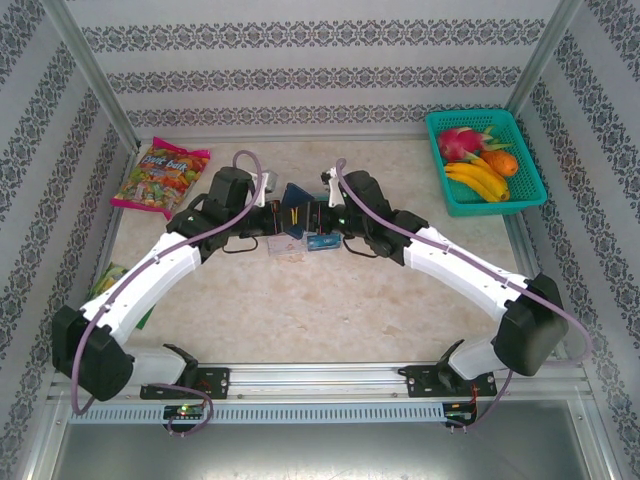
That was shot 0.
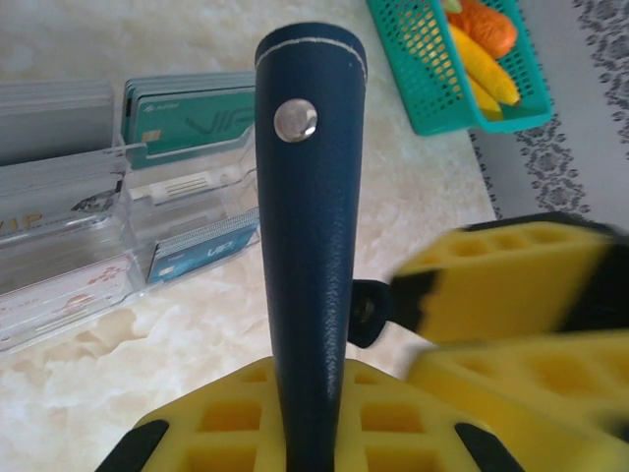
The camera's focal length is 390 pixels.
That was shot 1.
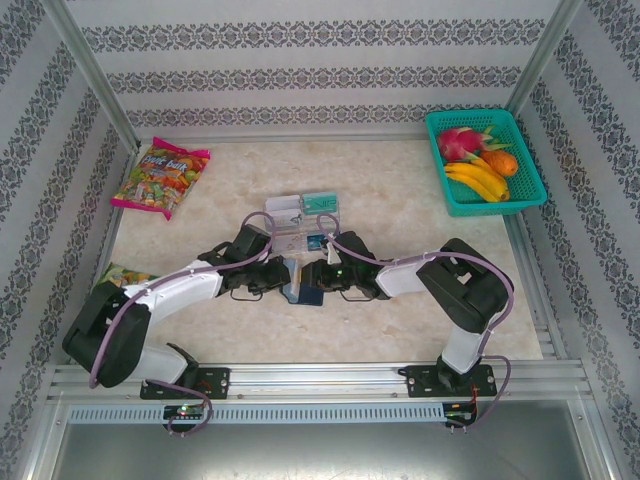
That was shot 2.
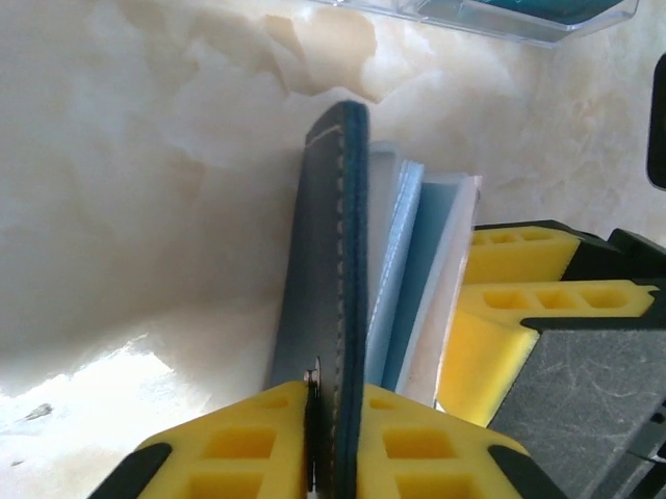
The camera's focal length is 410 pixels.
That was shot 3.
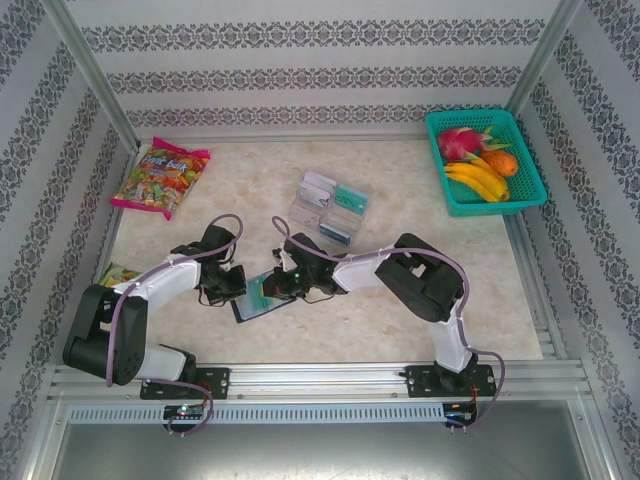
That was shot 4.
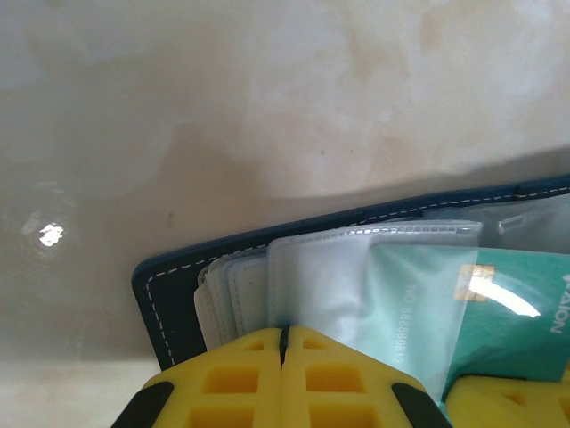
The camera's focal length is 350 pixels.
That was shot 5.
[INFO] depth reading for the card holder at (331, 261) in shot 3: 65 millimeters
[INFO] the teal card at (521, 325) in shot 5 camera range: 90 millimeters
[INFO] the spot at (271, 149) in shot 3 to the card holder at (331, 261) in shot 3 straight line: 68 millimeters
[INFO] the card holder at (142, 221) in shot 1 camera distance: 278 millimeters
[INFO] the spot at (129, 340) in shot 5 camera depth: 88 millimeters
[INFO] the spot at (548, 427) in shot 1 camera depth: 63 millimeters
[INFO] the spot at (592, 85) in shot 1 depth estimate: 574 millimeters
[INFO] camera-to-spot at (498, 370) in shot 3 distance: 93 millimeters
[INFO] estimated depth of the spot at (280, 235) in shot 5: 85 millimeters
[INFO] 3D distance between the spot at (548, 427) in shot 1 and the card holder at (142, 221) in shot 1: 271 millimeters
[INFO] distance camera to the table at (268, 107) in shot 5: 74 millimeters
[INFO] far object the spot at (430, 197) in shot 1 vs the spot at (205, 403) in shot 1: The spot at (430, 197) in shot 1
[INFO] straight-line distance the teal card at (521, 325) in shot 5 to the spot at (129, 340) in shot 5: 100 millimeters
